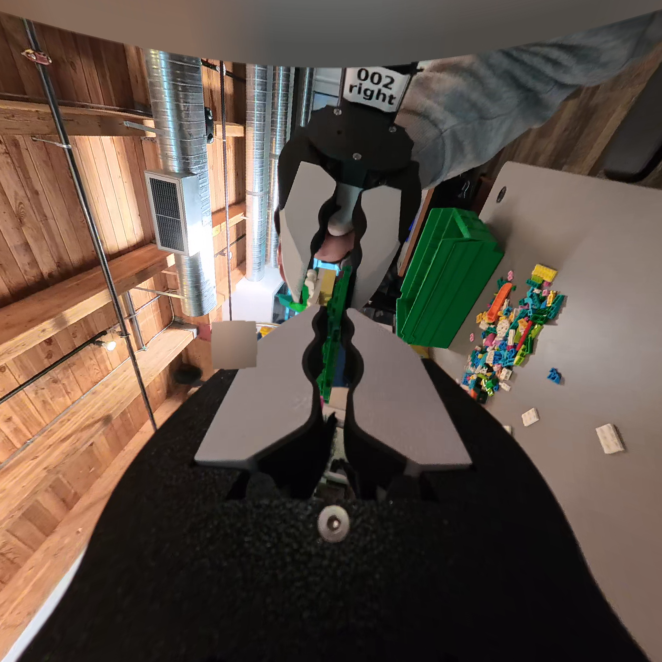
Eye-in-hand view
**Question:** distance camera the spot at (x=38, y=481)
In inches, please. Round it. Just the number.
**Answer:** 90

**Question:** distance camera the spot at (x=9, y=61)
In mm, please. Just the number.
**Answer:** 1768

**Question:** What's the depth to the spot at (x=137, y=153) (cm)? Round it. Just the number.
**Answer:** 282

